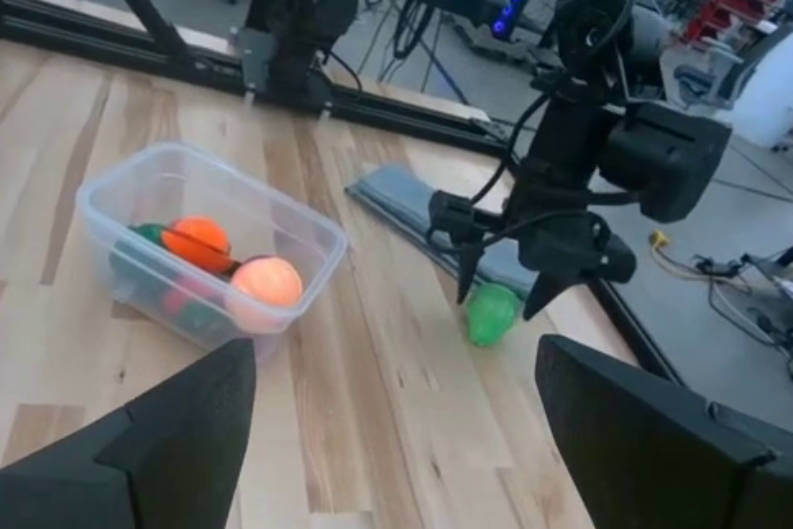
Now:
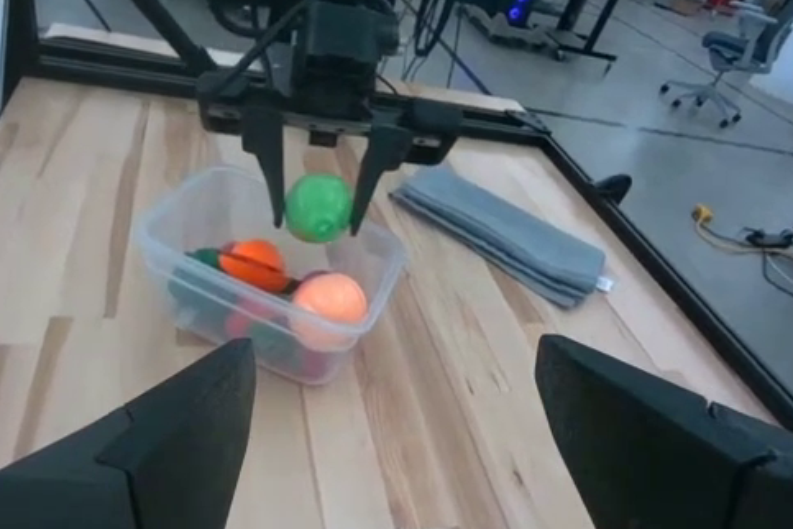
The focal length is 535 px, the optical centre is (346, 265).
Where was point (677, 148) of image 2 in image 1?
hidden
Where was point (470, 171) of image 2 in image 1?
[428, 174]
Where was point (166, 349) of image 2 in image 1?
[101, 319]
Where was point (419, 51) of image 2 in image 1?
[398, 53]
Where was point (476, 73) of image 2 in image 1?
[456, 81]
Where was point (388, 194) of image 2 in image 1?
[344, 189]
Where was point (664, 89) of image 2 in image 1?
hidden
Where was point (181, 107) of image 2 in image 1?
[145, 83]
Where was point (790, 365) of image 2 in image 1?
[724, 388]
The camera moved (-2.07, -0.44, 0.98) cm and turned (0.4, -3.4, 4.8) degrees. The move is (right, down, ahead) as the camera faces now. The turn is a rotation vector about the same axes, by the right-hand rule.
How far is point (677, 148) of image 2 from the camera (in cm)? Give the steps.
Match in image 1: hidden, so can't triangulate
Depth by eye: about 373.5 cm
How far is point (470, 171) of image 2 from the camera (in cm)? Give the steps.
Match in image 1: (428, 174)
Lens distortion: small
Without the rotation = (428, 174) rotated by (-0.4, 3.4, -4.8) degrees = (453, 169)
Parallax in x = 453 - 470 = -17 px
Pixels from centre = 453 - 346 = 107 px
Depth = (focal length * move right - pixels from centre * move ahead) / parallax = (535 * (-2.07) - 107 * 0.98) / (-17) = (-1107.45 - 104.86) / (-17) = -1212.31 / (-17) = 71.3 cm
